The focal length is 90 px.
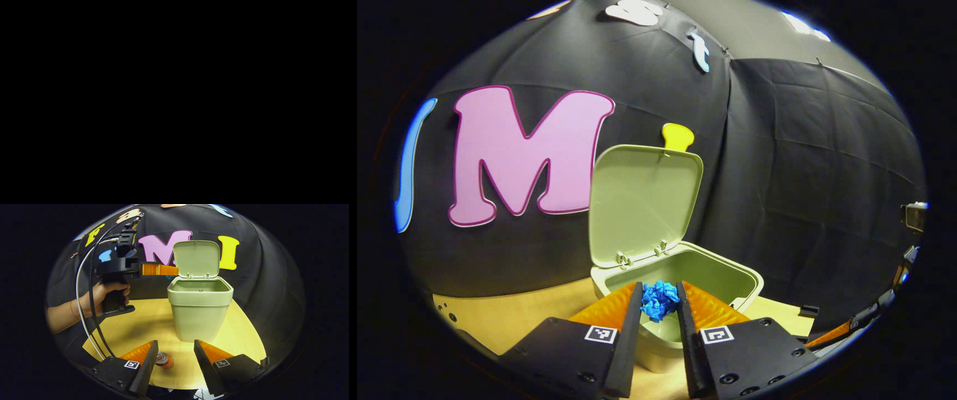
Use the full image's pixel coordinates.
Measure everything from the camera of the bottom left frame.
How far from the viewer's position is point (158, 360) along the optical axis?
203 millimetres

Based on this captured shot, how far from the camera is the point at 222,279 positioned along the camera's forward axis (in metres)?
0.300

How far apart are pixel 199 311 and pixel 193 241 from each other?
0.307m

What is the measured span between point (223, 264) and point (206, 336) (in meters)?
0.524

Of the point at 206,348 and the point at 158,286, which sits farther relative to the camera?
the point at 158,286

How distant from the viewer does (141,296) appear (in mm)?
782

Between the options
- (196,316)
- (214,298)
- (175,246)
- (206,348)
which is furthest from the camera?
(175,246)

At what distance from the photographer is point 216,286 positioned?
36.1 cm

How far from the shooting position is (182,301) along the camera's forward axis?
9.31 inches

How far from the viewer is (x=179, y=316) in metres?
0.276

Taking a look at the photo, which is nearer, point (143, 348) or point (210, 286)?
point (143, 348)

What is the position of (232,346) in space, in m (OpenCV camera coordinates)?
(0.253, 0.205, 0.284)

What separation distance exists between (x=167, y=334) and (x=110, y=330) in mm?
399

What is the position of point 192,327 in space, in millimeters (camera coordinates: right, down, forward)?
(59, 90, 293)

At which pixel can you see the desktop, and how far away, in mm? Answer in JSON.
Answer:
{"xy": [153, 321], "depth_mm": 523}

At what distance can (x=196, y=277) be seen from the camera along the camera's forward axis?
14.47 inches

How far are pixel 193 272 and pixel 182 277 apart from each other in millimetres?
59

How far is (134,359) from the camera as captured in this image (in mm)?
75
